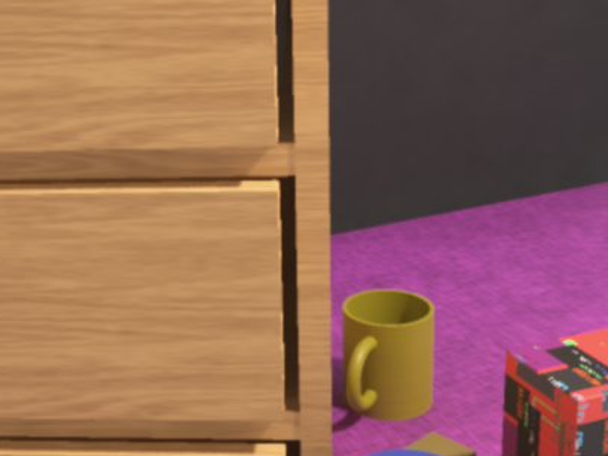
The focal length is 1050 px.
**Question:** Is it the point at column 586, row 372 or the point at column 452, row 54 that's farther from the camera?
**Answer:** Looks like the point at column 452, row 54.

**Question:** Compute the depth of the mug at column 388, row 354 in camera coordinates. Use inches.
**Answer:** Roughly 30.2 in from the viewpoint.

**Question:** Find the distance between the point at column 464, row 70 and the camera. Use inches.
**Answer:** That's 48.3 in.

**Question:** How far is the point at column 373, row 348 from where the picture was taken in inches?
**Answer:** Somewhere near 30.0 in.

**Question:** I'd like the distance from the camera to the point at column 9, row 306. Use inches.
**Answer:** Approximately 18.7 in.

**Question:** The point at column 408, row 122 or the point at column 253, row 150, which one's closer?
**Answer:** It's the point at column 253, row 150.

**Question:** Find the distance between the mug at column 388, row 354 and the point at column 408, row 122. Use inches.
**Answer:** I'd say 19.6 in.

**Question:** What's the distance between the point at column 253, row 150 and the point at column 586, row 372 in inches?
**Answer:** That's roughly 9.4 in.

